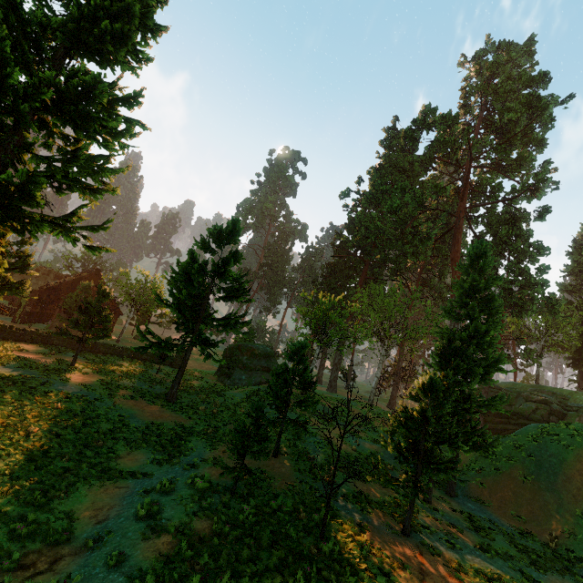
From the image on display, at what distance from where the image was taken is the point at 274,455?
15.1 m

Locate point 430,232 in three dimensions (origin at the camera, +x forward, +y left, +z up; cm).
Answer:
(3328, -1586, 671)

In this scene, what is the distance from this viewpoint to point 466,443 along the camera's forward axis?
50.9 feet

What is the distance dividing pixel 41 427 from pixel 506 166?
5224 centimetres

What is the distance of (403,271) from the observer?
4934 cm

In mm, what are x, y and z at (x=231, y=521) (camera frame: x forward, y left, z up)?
(9648, 1975, -7613)

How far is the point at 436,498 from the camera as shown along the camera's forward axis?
1622 cm

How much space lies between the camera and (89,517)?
945 centimetres

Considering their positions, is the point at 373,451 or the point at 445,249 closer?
the point at 373,451

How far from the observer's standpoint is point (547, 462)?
17234 millimetres

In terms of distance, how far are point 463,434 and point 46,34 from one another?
2442 centimetres

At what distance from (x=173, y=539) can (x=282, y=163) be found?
3108 inches

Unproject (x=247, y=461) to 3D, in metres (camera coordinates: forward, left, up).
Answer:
(14.20, 2.15, -8.27)

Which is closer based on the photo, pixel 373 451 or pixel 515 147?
pixel 373 451

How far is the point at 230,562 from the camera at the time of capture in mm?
7891

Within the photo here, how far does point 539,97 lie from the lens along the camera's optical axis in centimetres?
3161

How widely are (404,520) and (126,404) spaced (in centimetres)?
1649

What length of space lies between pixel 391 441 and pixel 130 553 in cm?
943

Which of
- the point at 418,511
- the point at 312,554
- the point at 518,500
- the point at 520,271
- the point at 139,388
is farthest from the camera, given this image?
the point at 520,271

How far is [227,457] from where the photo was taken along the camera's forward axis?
47.0 ft

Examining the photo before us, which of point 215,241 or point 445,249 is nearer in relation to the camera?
point 215,241

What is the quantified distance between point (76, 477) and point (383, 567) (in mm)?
11516

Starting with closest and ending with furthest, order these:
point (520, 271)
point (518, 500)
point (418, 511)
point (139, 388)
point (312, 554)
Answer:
1. point (312, 554)
2. point (418, 511)
3. point (518, 500)
4. point (139, 388)
5. point (520, 271)
